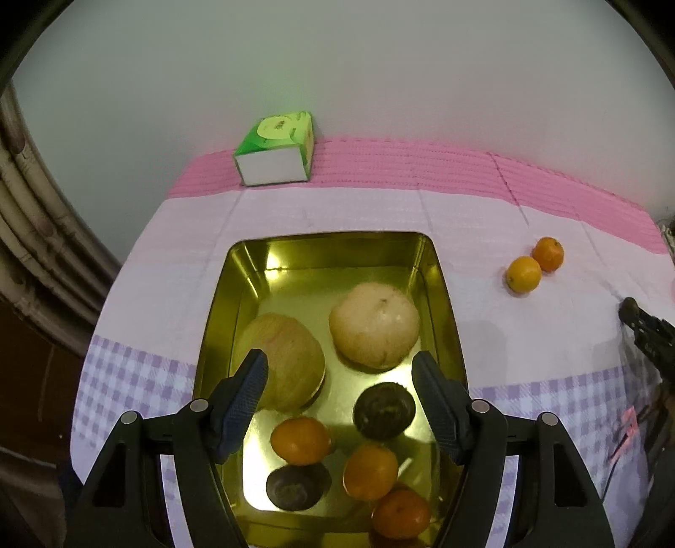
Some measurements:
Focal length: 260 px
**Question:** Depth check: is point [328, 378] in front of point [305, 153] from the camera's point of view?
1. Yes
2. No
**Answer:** 1

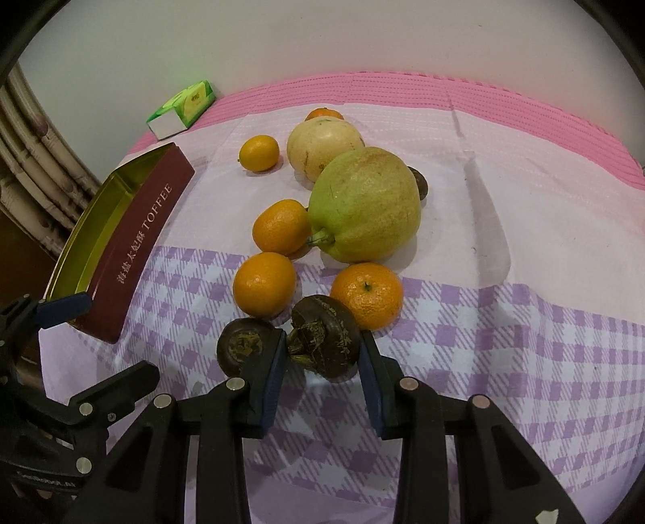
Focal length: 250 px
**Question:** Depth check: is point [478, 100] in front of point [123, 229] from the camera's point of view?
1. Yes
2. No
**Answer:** 2

